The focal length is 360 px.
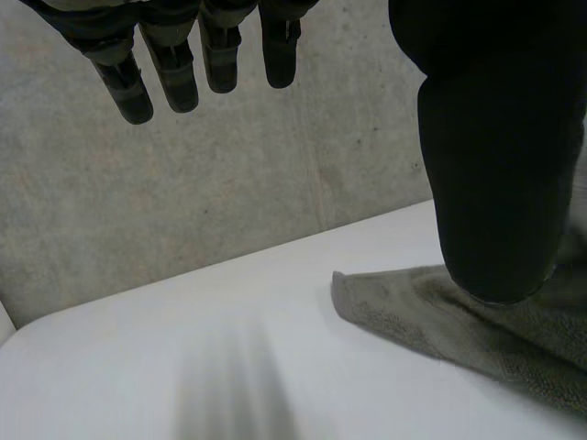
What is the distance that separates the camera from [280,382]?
0.368m

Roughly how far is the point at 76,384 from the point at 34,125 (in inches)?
15.21

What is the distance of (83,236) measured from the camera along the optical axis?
59.9 centimetres

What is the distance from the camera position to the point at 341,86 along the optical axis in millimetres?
645

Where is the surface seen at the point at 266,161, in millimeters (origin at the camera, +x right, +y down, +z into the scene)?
(-50, -110, 645)

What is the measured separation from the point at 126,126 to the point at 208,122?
0.130 metres

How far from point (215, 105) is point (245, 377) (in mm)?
428

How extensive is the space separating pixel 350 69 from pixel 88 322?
23.95 inches

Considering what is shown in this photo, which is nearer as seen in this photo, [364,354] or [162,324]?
[364,354]

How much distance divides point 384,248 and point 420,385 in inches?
11.62

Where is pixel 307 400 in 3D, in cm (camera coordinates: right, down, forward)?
(1.3, 16.7, 33.8)

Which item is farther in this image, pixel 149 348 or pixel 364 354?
pixel 149 348

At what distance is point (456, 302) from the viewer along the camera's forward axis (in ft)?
1.271

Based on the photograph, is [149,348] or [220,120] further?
[220,120]

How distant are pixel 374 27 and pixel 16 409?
0.758 meters

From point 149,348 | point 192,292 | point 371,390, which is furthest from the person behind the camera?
point 192,292

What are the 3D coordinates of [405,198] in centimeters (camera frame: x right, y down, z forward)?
(22.7, -5.0, 73.4)

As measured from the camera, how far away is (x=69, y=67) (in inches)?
21.09

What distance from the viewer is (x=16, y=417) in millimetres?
394

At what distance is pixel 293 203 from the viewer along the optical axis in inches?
26.70

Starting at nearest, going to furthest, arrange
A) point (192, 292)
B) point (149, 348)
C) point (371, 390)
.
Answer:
point (371, 390)
point (149, 348)
point (192, 292)

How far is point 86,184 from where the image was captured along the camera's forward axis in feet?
1.906

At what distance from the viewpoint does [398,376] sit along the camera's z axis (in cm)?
33.9
